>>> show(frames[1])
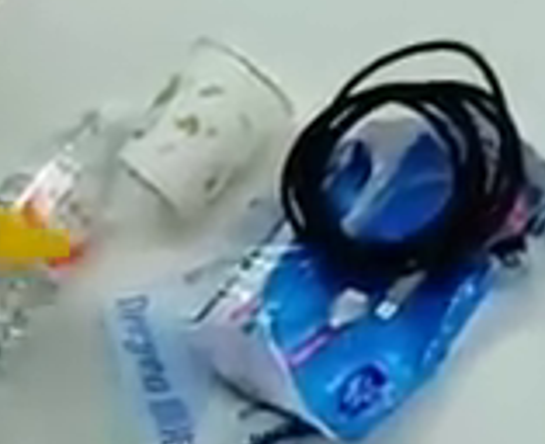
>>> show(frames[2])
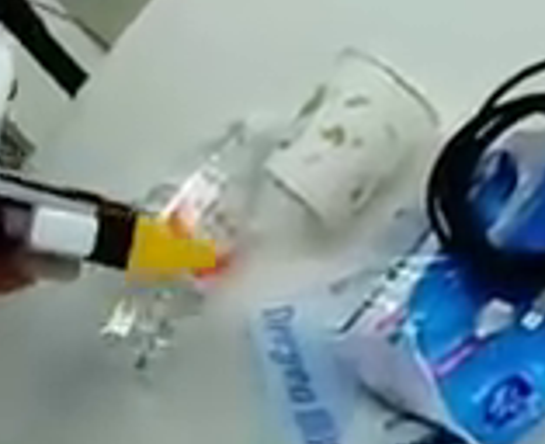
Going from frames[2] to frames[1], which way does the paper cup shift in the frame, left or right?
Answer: Left.
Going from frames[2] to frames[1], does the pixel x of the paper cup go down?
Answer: Yes.
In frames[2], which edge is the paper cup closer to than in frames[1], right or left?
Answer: Right.
